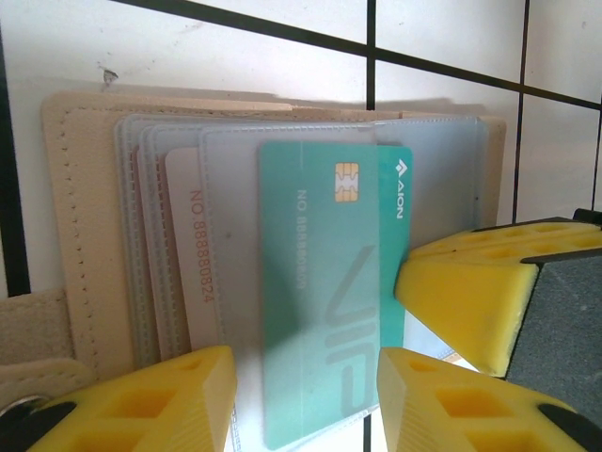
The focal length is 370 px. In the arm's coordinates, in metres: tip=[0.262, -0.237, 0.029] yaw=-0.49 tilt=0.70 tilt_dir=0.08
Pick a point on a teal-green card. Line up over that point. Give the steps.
Teal-green card: at (335, 202)
Going straight down, the gripper lands at: (281, 349)
Offset right in the picture ≈ 0.016 m
Offset up in the picture ≈ 0.039 m
Picture right, in the arm's axes = (cos(yaw), sin(yaw)) = (cos(-0.49), sin(-0.49)) = (0.882, -0.471)
Picture up, in the arm's axes = (-sin(yaw), cos(yaw)) = (0.471, 0.882)
Move = offset right * picture right + offset up * picture up = 0.016 * (0.882, -0.471) + 0.039 * (0.471, 0.882) = (0.032, 0.027) m
Goal = tip + move = (0.262, -0.237) + (0.032, 0.027) = (0.294, -0.210) m
Length of the move = sqrt(0.032^2 + 0.027^2) = 0.042 m
Lined up before the move (within 0.02 m)? 0.042 >= 0.02, so no
